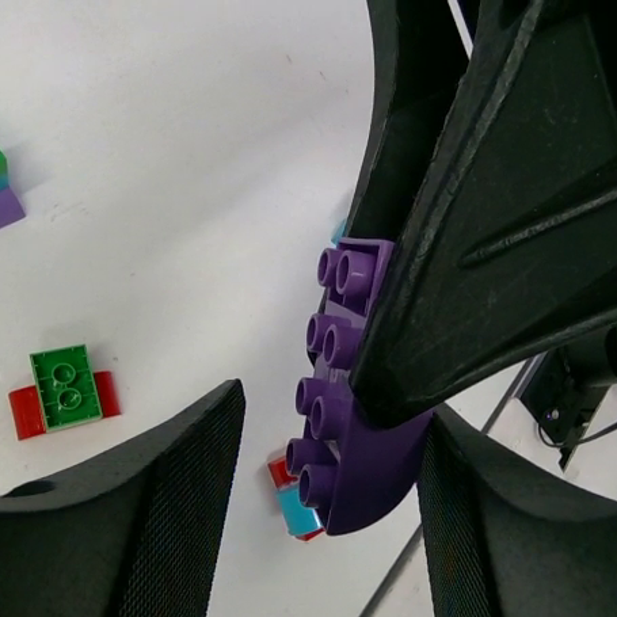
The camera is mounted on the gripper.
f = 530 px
Relative to the green lego near <63, 372>, does the purple lego near <357, 468> belong to the foreground or the background of the shot?
A: the background B: the foreground
B
To check whether a tray fits between them, you run a ruler from the purple lego near <357, 468> toward the green lego near <63, 372>. Which way in the picture does it point, right or left?
A: left B: right
A
If the arm drove the camera straight at either of the green lego near <63, 372> or the purple lego near <357, 468> at the same speed, which would leave more time to stop before impact?
A: the purple lego B: the green lego
B
